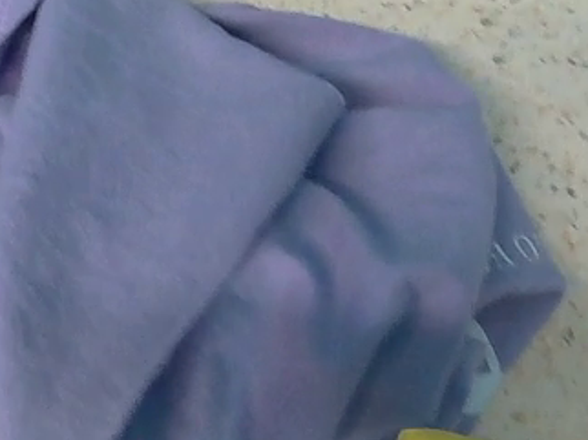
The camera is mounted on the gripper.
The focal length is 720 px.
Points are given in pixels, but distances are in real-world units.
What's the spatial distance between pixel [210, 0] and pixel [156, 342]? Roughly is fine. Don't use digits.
seven inches

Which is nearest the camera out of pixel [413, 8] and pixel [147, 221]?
pixel [147, 221]

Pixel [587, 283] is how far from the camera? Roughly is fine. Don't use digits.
nine inches

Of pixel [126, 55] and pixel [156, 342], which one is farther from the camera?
pixel [126, 55]

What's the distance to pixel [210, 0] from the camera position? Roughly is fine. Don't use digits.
eleven inches

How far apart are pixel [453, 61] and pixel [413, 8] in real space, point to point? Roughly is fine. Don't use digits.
one inch

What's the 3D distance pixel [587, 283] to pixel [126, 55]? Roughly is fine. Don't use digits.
six inches

